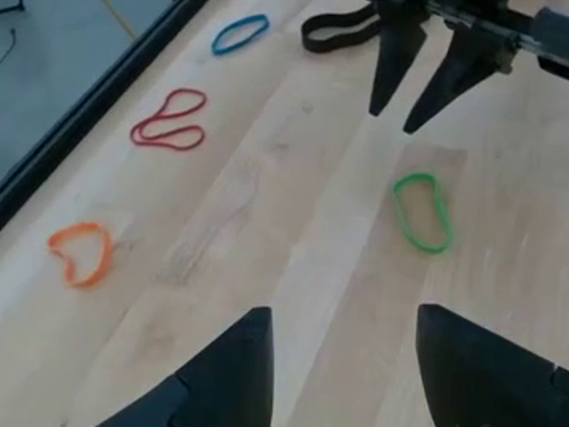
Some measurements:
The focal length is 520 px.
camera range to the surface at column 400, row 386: 297 millimeters
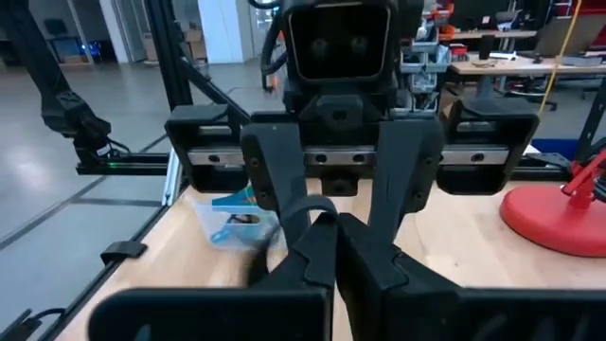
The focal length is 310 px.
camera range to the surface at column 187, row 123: 156 millimeters
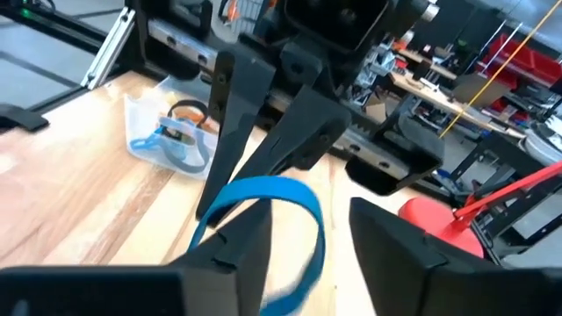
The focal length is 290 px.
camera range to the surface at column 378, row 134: 161 millimeters
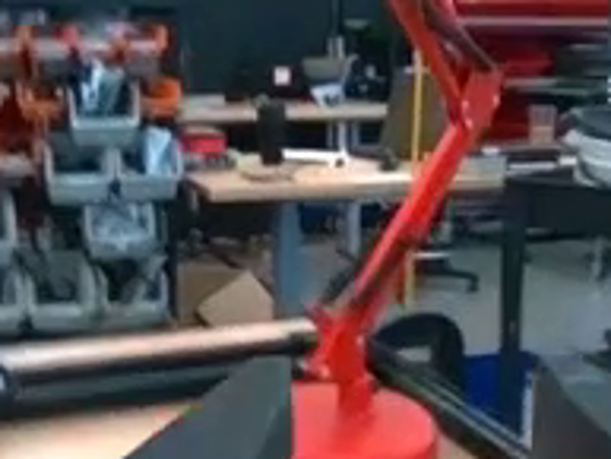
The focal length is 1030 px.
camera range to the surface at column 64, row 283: 2327 millimeters
